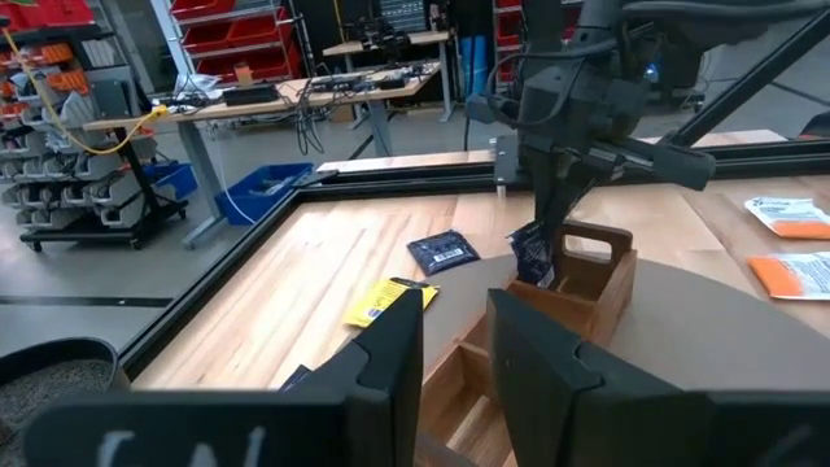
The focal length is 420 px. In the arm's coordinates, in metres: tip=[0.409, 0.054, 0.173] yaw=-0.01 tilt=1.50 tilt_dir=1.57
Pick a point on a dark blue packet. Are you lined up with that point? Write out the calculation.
Dark blue packet: at (442, 252)
Going straight down, the gripper lands: below the image
Offset right in the image ≈ -0.004 m
Offset up in the image ≈ 0.325 m
Image right, in the arm's axes = (cos(yaw), sin(yaw)) = (cos(-0.01), sin(-0.01)) = (1.000, -0.010)
Image up, in the arm's axes = (-sin(yaw), cos(yaw)) = (0.010, 1.000)
Move = offset right * image right + offset up * image up = -0.004 * (1.000, -0.010) + 0.325 * (0.010, 1.000) = (-0.001, 0.325) m
Target = tip + move = (0.409, 0.054) + (-0.001, 0.325) = (0.408, 0.379) m
Distance to move = sqrt((-0.001)^2 + 0.325^2) = 0.325 m
Lined up (within 0.02 m)? 0.325 >= 0.02, so no
